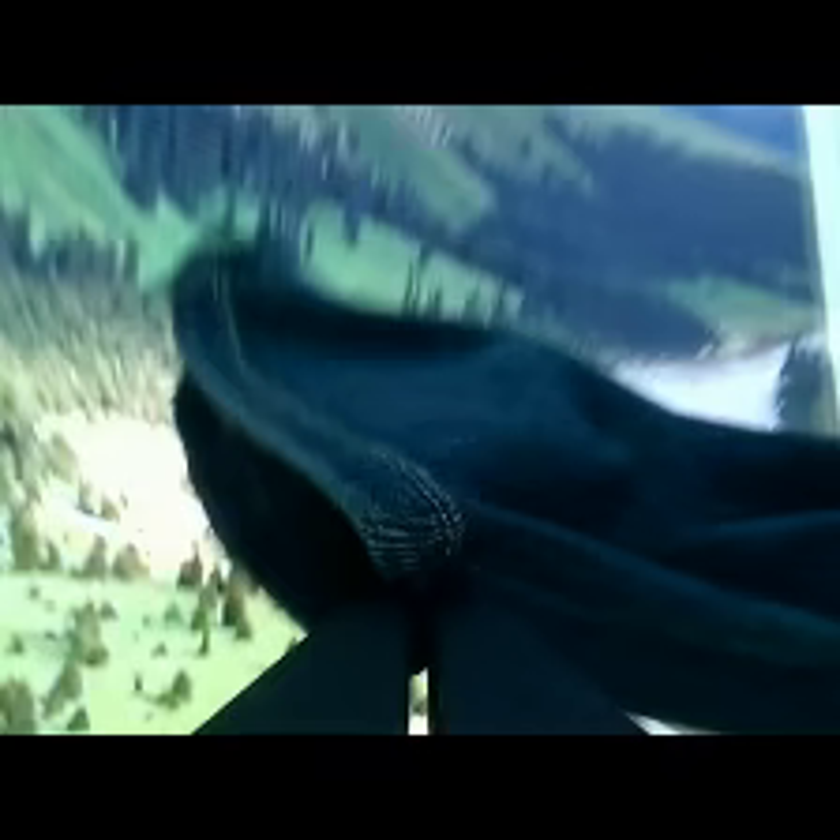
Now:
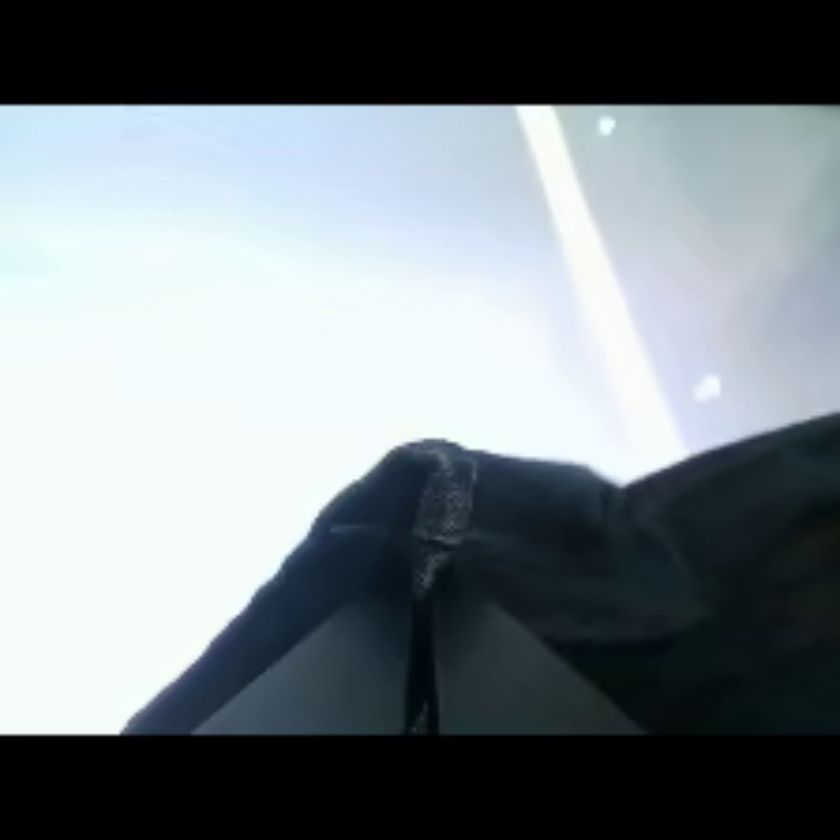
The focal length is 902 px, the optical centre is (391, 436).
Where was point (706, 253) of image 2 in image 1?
out of view
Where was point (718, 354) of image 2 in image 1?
out of view
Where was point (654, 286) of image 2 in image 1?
out of view
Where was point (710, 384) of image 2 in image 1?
out of view
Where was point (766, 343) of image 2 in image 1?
out of view
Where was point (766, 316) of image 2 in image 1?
out of view
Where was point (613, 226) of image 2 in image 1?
out of view
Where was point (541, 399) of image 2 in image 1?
out of view
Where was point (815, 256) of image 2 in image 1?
out of view
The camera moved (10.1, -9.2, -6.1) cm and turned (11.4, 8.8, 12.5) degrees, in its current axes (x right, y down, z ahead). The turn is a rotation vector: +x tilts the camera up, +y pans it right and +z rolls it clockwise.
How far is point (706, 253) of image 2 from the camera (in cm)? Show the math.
Same point in image 1: out of view, so can't triangulate
Depth ≈ 83.8 cm
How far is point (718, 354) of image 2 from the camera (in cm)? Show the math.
Same point in image 1: out of view, so can't triangulate
Depth ≈ 77.2 cm
